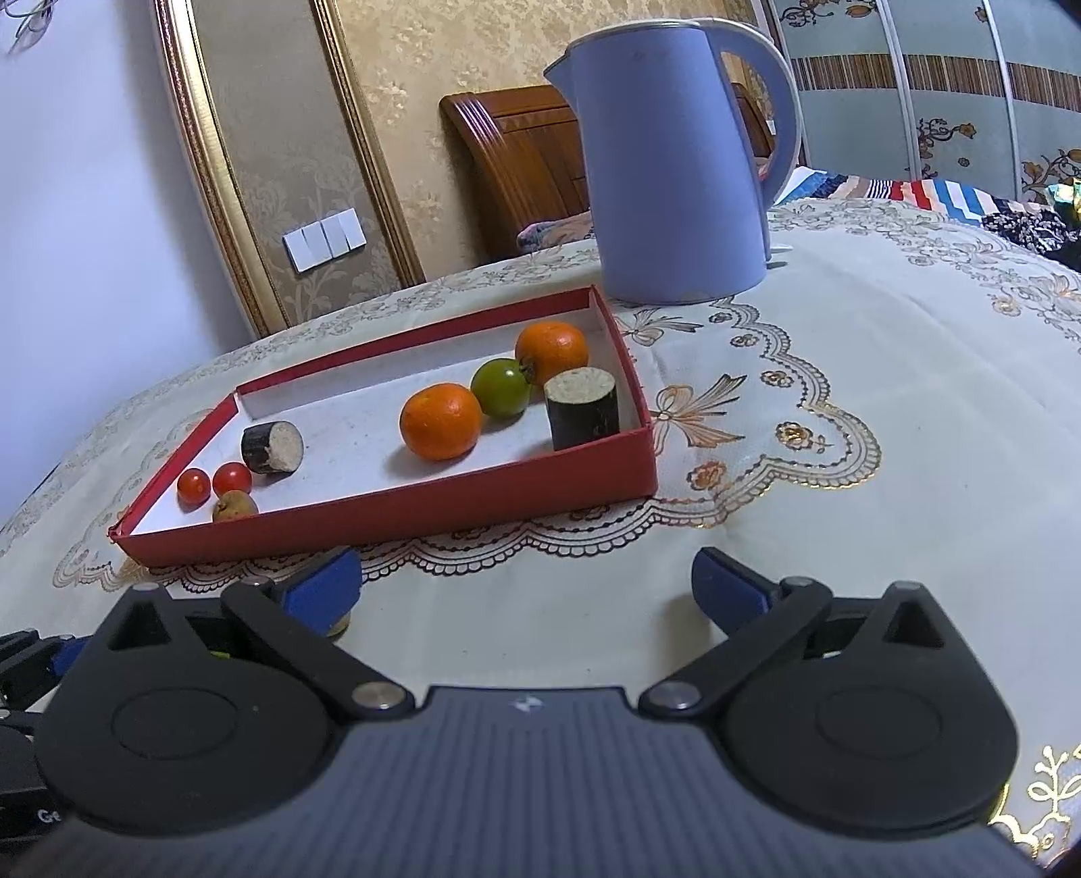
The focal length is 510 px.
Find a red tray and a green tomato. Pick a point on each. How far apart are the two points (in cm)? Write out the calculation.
Red tray: pixel (365, 455), depth ~ 29.9 cm
Green tomato: pixel (500, 388), depth ~ 27.2 cm
Gap in the image plane ~ 9.3 cm
Depth gap = 29.9 - 27.2 = 2.7 cm
Straight-line distance = sqrt(gap in the image plane**2 + depth gap**2) = sqrt(9.3**2 + 2.7**2) = 9.7 cm
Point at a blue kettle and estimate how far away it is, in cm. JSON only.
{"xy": [681, 199], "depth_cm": 34.6}
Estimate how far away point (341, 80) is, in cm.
89.0
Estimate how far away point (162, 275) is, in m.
0.84
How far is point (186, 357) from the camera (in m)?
0.92
